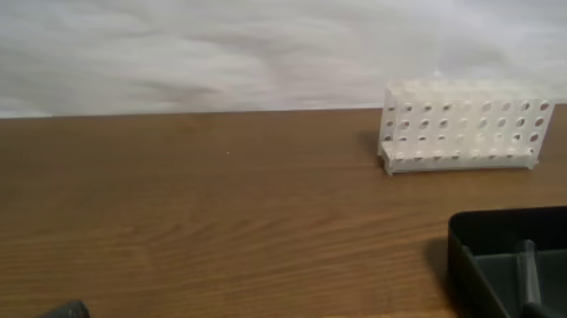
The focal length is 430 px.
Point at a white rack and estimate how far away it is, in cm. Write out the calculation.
Pixel: (459, 126)
Endpoints: (382, 127), (549, 122)
Apparent size = √((549 - 382)² + (127 - 122)²) = 167 px
Physical size ≈ 18.0 cm
Distance = focal length × physical size / apparent size = 430 × 18.0 / 167 = 46.3 cm
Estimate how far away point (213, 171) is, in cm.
48.4
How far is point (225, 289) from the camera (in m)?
0.333
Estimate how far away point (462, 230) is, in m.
0.350
